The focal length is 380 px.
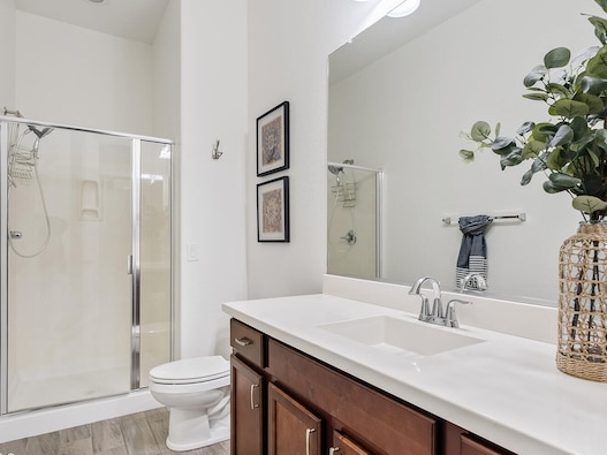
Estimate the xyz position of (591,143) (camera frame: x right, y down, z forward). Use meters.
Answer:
(0.57, -0.17, 0.77)

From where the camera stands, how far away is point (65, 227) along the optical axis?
2.64 m

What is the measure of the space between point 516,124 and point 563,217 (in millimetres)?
313

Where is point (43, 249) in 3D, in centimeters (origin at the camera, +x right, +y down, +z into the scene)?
(-175, 15, 257)

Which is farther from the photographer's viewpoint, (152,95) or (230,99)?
(152,95)

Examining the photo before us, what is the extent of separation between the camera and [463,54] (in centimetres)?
135

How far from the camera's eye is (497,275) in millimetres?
1223

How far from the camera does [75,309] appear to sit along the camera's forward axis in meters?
2.73

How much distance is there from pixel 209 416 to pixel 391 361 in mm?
1704

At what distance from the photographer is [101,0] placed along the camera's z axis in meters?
2.82

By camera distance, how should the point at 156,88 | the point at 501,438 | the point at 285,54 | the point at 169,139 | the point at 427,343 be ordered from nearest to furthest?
the point at 501,438 < the point at 427,343 < the point at 285,54 < the point at 169,139 < the point at 156,88

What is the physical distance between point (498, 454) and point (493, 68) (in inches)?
44.5

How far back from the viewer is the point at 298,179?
2.18 meters

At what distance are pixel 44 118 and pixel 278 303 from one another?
2.69m

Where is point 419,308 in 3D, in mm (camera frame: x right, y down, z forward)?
(428, 297, 1412)

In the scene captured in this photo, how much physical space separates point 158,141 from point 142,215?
0.54 m

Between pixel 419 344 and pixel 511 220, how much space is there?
0.49 metres

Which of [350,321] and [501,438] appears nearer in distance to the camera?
[501,438]

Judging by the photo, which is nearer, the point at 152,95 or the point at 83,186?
the point at 83,186

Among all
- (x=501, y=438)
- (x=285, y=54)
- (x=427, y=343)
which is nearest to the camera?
(x=501, y=438)

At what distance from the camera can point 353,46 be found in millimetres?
1802

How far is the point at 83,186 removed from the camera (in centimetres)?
268

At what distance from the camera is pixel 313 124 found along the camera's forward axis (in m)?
2.06
